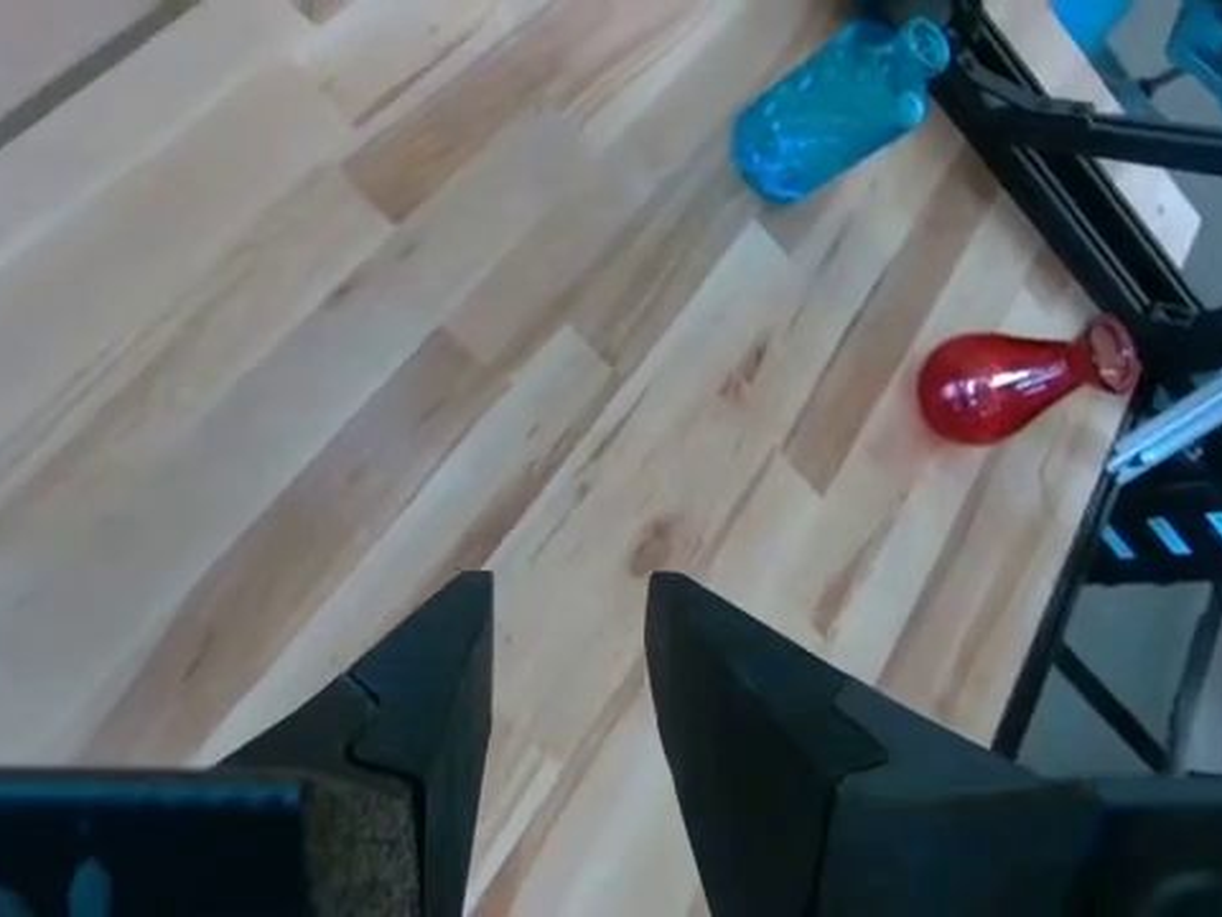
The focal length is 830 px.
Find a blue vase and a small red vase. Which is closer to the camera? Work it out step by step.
Blue vase: pixel (849, 100), depth ≈ 41.7 cm
Small red vase: pixel (996, 378), depth ≈ 47.0 cm
Depths: 41.7 < 47.0
Answer: blue vase
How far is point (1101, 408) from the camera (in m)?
0.593
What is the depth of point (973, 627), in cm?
49.8
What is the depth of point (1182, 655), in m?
2.064
